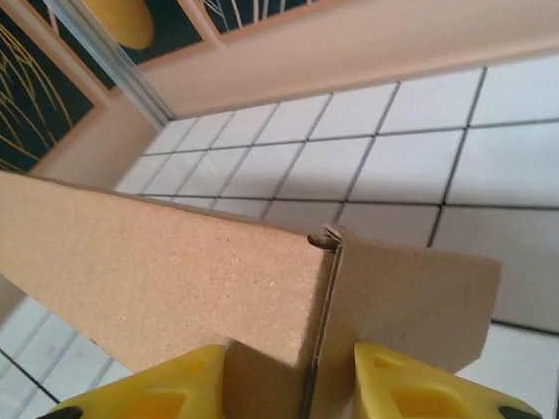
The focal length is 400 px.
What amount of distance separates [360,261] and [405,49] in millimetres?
497

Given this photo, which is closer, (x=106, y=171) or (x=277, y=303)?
(x=277, y=303)

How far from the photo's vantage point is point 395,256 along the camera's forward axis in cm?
10.0

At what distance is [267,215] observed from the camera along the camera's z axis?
460 mm

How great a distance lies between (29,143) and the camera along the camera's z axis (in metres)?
0.695

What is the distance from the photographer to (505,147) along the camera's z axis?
35.5 cm

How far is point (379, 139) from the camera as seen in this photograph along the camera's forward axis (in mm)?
449

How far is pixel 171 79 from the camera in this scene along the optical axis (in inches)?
30.85

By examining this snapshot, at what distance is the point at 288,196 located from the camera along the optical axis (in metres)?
0.464

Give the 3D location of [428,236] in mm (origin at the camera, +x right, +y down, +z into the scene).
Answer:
(126, 23, 333)

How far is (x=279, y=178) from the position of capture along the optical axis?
19.59 inches

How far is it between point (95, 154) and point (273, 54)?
1.347 ft

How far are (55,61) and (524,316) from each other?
813mm

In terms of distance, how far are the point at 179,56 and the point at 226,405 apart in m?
0.731

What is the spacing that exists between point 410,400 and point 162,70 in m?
0.810

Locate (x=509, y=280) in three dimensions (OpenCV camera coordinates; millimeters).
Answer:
(163, 51, 276)

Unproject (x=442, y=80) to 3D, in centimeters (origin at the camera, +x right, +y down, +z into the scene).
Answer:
(19.0, -15.0, 46.2)

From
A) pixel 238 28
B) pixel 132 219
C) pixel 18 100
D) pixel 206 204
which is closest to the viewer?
pixel 132 219

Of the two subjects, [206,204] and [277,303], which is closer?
[277,303]

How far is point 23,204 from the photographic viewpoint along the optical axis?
0.189 metres

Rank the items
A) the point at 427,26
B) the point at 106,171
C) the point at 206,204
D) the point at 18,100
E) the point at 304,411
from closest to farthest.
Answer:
the point at 304,411 < the point at 427,26 < the point at 206,204 < the point at 18,100 < the point at 106,171

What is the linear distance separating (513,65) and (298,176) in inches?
10.16

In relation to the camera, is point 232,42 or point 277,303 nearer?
point 277,303
